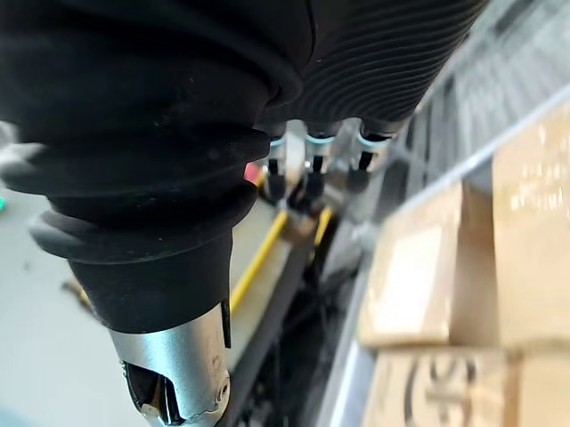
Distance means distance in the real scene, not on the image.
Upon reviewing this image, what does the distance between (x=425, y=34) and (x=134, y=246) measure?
78 mm

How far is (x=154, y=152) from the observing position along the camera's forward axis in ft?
0.158

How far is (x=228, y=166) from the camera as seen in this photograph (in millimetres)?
59

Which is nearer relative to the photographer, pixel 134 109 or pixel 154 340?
pixel 134 109

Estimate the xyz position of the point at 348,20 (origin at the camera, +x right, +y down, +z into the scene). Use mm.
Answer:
(14, -42, 56)

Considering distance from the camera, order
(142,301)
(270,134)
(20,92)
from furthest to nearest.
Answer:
(270,134)
(142,301)
(20,92)

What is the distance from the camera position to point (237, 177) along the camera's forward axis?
68 mm

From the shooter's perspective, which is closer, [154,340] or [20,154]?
[20,154]

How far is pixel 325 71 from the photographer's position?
0.071 metres

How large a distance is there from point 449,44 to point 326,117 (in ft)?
0.133

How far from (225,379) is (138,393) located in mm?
31

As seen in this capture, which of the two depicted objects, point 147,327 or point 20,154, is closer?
point 20,154

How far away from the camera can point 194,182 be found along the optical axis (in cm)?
5.6

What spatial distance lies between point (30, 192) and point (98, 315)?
38mm

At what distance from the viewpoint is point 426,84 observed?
0.077 metres

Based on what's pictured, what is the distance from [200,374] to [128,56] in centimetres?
8.8

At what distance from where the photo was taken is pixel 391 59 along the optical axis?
6.7 cm

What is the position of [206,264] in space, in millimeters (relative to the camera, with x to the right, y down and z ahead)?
(-20, 11, 72)

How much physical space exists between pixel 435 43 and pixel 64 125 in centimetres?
7.7

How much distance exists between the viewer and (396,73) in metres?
0.072

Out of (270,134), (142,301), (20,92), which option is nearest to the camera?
(20,92)

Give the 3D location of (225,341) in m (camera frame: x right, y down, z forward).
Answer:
(-0.020, 0.042, 0.098)

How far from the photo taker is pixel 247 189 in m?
0.073
